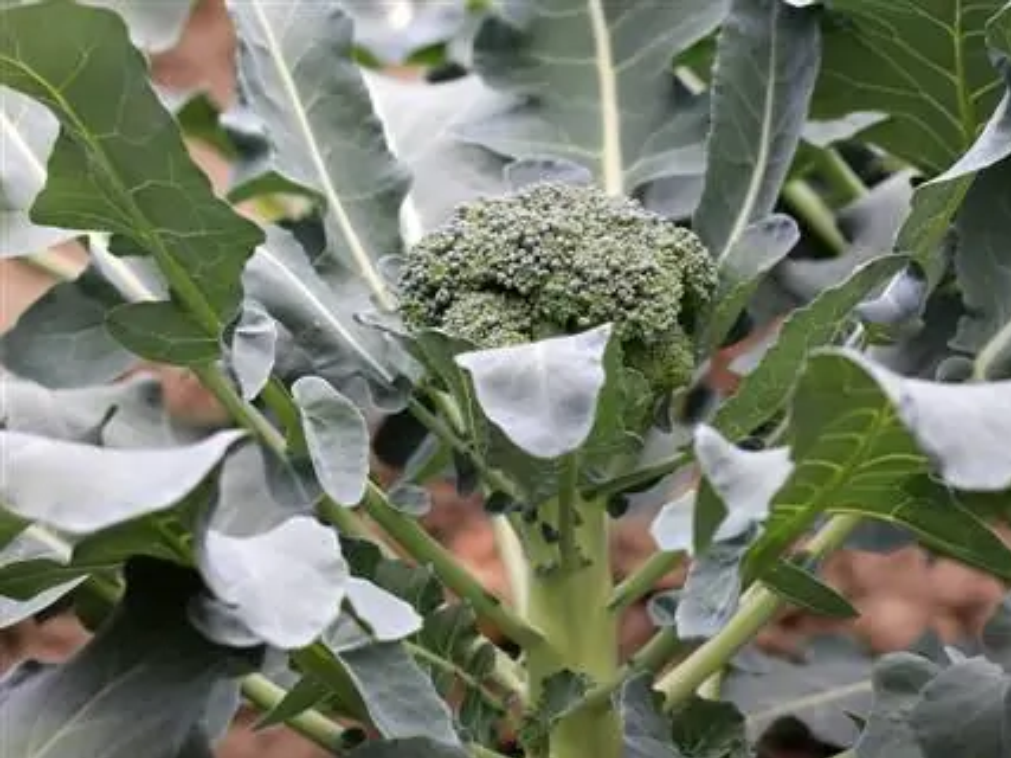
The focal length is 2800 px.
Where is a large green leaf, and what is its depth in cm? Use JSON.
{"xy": [905, 451], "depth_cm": 98.5}
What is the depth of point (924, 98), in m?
1.256
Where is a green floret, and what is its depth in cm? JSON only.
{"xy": [564, 275], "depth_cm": 115.5}
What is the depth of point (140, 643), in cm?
103.0
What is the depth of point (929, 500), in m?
1.036
